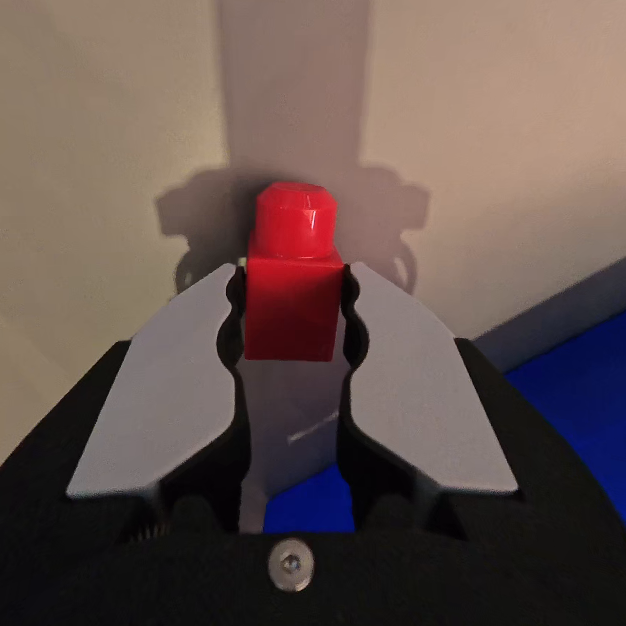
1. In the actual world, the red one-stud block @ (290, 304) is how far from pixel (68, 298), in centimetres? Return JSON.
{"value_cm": 10.0}
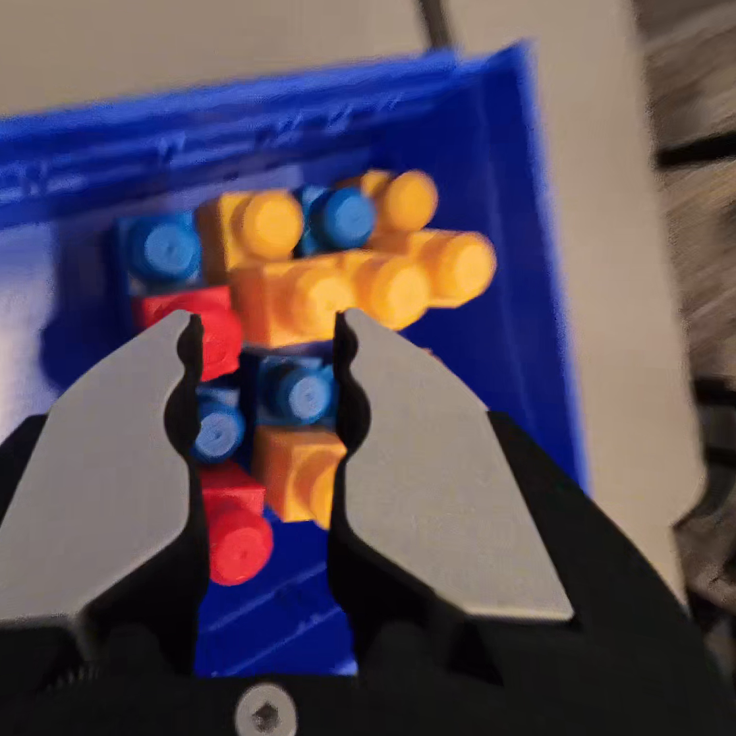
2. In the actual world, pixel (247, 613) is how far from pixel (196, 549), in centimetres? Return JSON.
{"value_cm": 19.1}
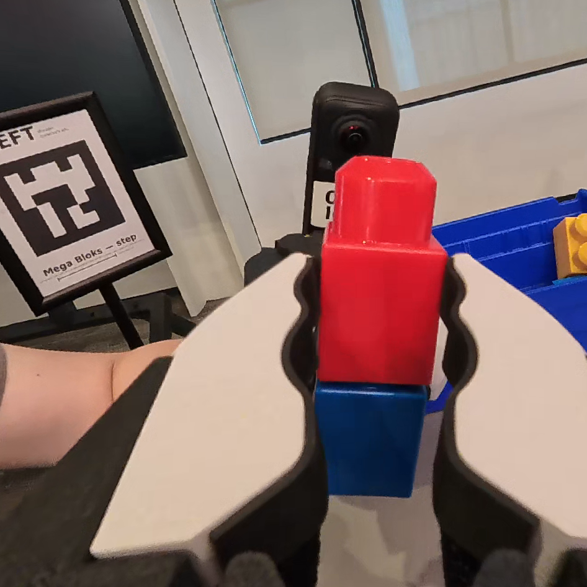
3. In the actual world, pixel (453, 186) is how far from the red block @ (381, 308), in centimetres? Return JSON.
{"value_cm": 289.9}
